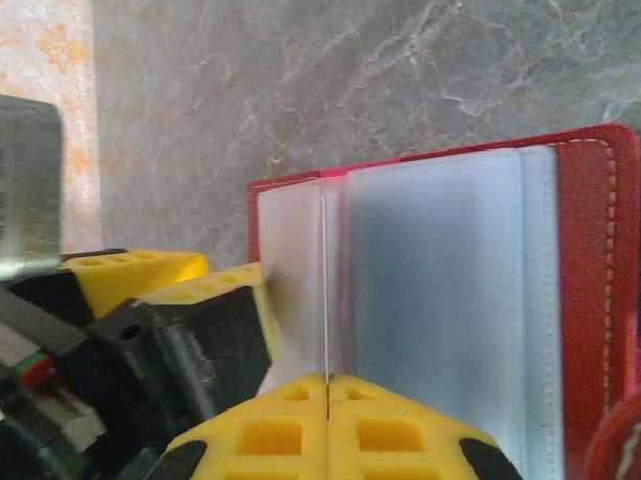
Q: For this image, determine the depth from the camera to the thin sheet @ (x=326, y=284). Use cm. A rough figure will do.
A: 14 centimetres
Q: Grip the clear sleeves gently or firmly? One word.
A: Gently
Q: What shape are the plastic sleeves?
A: They are flat and rectangular.
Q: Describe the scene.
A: A red holder with stitched edges lies open on a grey, marbled surface, showing its translucent plastic sleeves. Yellow and black gripper fingers reach in from the bottom, and more yellow and black mechanical parts are at the left. A pale surface with an orange pattern shows at the upper left.
